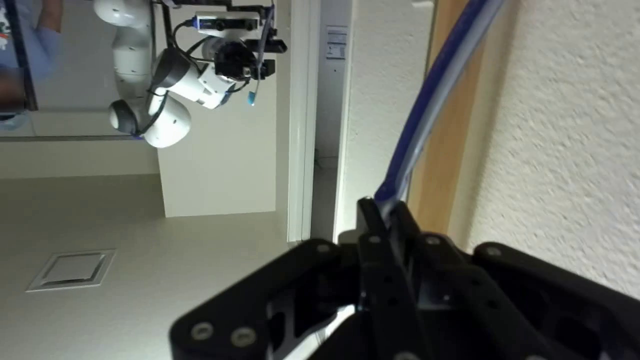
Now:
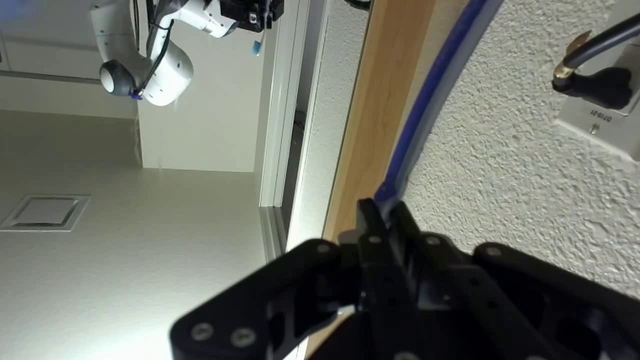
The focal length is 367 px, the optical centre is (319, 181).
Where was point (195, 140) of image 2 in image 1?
[216, 184]
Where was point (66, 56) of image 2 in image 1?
[88, 119]
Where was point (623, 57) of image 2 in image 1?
out of view
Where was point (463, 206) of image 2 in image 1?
[580, 127]
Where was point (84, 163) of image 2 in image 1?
[108, 219]
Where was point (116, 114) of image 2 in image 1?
[137, 170]
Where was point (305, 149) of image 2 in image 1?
[344, 160]
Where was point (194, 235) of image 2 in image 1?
[224, 278]
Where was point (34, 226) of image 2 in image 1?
[63, 283]
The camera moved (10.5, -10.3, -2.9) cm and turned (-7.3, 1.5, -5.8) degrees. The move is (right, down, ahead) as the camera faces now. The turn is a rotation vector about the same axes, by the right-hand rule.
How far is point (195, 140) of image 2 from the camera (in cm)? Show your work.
Match in image 1: (216, 184)
Lens distortion: small
Corrected for the turn = (216, 184) rotated by (7.3, -1.5, 5.8) degrees = (207, 126)
Disparity in y = 126 - 140 = -14 px
Pixels from centre = 126 - 181 = -55 px
Depth = (focal length * move down - pixels from centre * move ahead) / disparity = (367 * (-10.3) - (-55) * (-2.9)) / (-14) = (-3780.1 - 159.5) / (-14) = -3939.6 / (-14) = 281.4 cm
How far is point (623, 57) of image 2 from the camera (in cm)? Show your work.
Match in image 1: out of view, so can't triangulate
Depth by eye: about 23.7 cm
